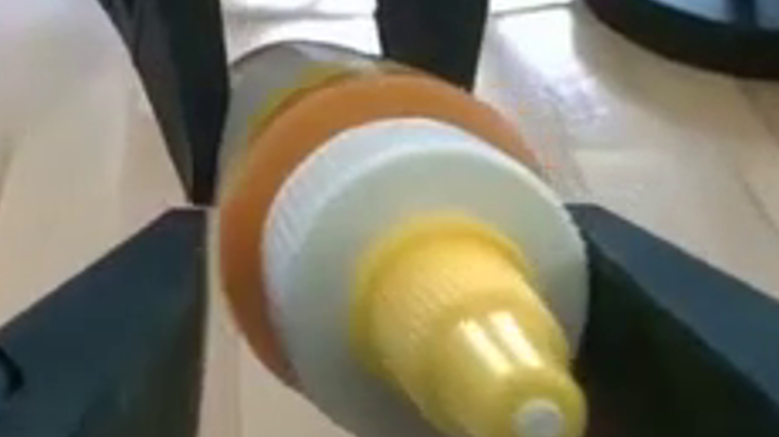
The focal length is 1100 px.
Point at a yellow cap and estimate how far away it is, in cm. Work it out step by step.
Pixel: (455, 323)
Opposite edges: (417, 409), (533, 280)
Size in pixels = sqrt((533 - 417)^2 + (409 - 280)^2) = 173 px
Physical size ≈ 1.3 cm
Distance = focal length * physical size / size in pixels = 1100 * 1.3 / 173 = 8.3 cm
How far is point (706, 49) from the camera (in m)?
0.531
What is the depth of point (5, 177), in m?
0.443
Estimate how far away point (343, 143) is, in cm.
10.0
